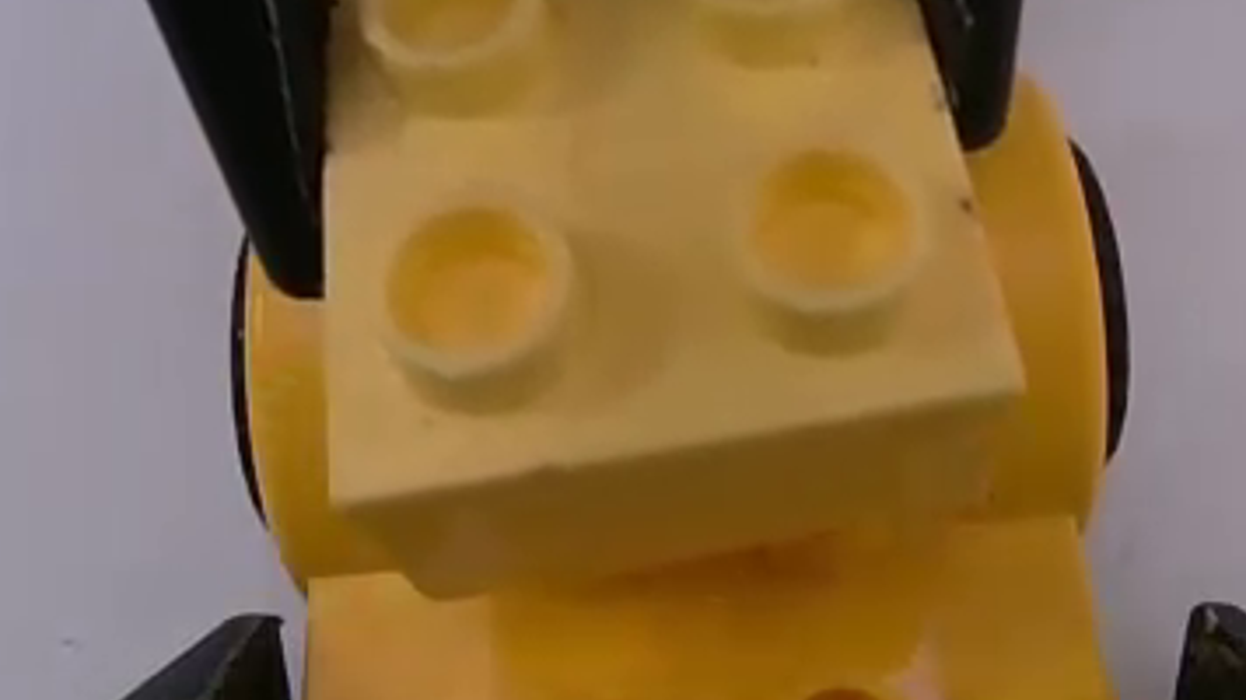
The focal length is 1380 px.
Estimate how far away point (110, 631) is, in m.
0.11
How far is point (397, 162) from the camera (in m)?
0.07
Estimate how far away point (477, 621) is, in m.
0.09
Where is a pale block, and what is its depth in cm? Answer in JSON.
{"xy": [659, 176], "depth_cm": 7.4}
